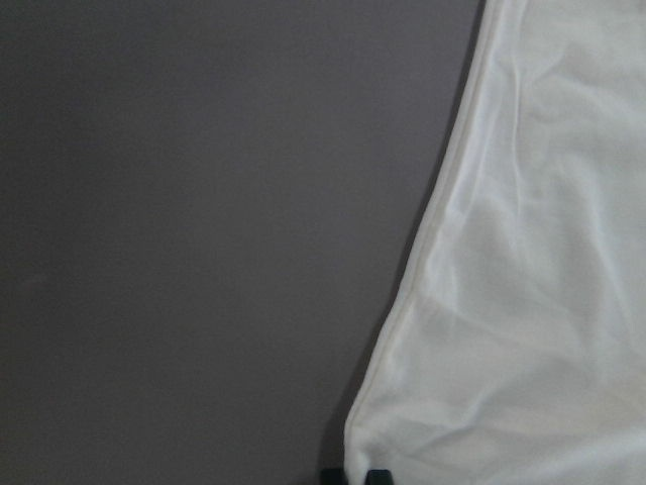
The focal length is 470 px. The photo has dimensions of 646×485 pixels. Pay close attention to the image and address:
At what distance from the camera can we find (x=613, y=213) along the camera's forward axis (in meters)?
0.170

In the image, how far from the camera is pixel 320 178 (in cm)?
16.6

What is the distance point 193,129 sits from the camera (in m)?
0.165

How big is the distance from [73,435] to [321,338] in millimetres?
87

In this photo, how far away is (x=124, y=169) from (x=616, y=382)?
187mm

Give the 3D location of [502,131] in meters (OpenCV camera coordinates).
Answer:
(0.065, -0.041, 0.171)

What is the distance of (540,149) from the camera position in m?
0.172

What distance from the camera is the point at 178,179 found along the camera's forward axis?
16.3cm

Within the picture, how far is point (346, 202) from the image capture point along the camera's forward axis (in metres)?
0.166

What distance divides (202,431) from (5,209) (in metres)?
0.100

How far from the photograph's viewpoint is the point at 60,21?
0.542 feet

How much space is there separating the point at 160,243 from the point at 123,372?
0.146ft

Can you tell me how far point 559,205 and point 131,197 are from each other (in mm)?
152

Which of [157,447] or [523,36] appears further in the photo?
[523,36]

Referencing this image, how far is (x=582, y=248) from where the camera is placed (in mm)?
168

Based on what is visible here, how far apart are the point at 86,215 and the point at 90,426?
0.229ft

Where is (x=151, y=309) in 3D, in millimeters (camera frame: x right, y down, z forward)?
(-58, 22, 158)

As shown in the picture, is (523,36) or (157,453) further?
(523,36)

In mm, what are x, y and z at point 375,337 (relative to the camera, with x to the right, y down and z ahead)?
(18, 32, 163)

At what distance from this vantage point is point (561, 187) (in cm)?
17.1
